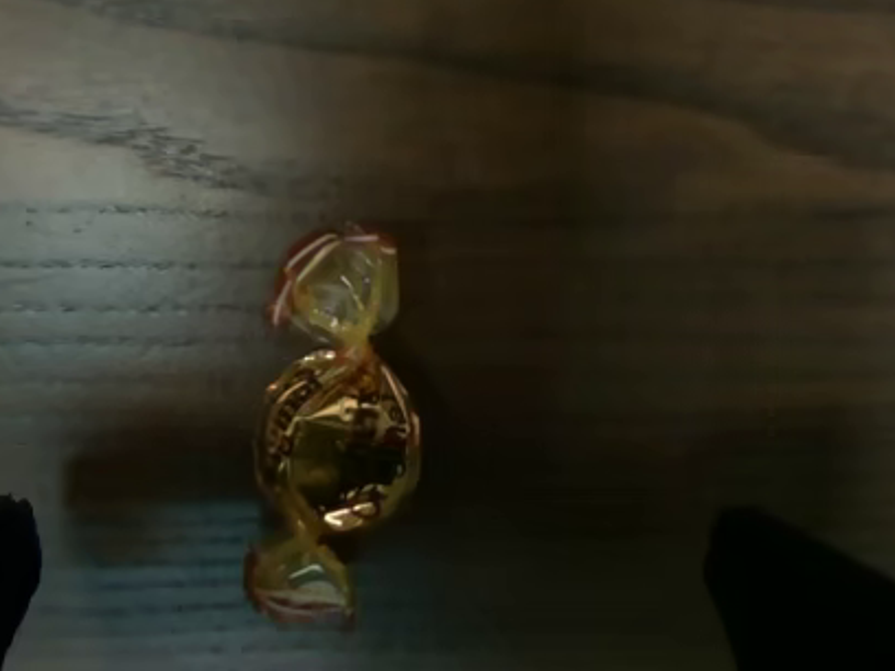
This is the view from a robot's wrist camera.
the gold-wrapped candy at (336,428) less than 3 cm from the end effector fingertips yes
